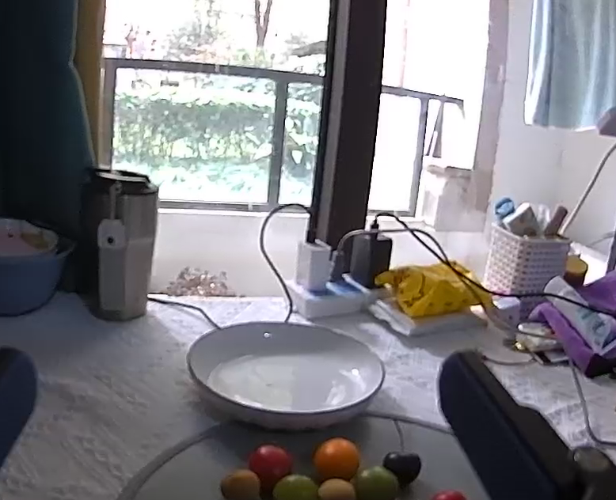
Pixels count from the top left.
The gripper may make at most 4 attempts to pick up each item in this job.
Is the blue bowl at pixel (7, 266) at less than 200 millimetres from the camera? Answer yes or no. no
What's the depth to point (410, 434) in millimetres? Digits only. 386
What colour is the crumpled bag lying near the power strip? Yellow
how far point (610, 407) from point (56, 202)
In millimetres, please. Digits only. 659
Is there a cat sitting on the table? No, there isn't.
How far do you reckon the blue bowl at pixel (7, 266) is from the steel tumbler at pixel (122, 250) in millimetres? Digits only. 124
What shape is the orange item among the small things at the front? It is round, like a ball.
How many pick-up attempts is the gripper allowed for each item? It is allowed at most 4 attempts per item.
